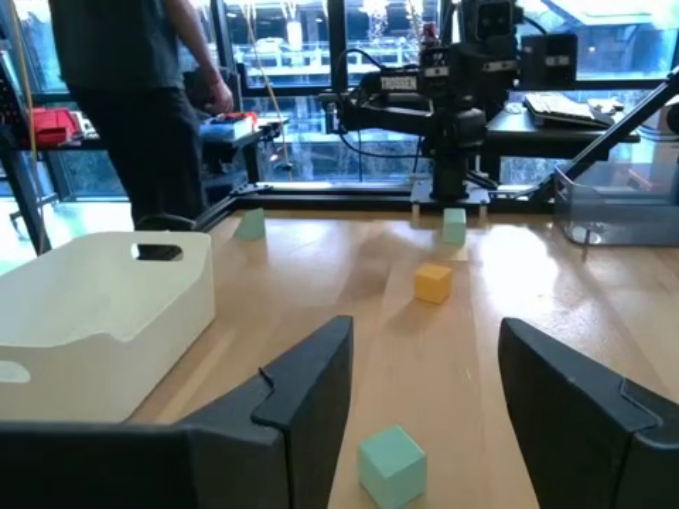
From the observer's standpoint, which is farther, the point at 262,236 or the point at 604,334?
the point at 262,236

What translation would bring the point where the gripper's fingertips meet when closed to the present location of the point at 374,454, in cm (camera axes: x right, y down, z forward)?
(-0.1, 9.7, 15.7)

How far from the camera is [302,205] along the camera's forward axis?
81.3 cm

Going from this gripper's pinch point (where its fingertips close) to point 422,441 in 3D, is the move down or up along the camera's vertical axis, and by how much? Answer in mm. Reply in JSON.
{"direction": "down", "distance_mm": 106}

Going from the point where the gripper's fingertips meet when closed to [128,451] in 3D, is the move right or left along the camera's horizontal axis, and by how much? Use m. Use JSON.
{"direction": "left", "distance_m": 0.038}

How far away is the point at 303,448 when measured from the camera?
0.217ft

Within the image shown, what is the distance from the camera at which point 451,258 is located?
58.1 cm

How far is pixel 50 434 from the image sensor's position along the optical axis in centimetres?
3.8

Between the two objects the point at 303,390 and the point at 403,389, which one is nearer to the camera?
the point at 303,390

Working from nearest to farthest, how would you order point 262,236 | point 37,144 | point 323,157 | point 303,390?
point 303,390
point 262,236
point 37,144
point 323,157

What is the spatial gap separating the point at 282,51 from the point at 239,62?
26.9 centimetres

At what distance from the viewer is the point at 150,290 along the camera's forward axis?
1.663ft

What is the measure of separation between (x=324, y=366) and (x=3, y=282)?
42.6cm

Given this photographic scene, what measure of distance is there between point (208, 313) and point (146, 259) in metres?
0.105

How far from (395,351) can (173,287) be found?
0.248 m

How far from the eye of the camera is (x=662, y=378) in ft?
1.103

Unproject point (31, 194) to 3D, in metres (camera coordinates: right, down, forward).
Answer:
(-1.581, -0.310, 2.526)

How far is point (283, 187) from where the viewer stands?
35.28 inches

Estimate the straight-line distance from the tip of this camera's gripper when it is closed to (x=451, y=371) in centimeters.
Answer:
28.2

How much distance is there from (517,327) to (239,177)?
280.3 centimetres

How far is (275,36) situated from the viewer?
2875 millimetres

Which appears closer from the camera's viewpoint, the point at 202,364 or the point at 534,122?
the point at 202,364

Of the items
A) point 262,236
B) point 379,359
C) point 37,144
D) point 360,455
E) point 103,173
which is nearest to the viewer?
point 360,455

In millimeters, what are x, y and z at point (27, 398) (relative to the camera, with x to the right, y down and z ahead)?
(-209, 97, 328)

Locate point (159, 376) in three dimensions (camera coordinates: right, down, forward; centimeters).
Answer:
(-14.5, 9.9, 38.5)

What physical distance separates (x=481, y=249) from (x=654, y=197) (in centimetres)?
31.2

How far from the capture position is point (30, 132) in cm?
211.7
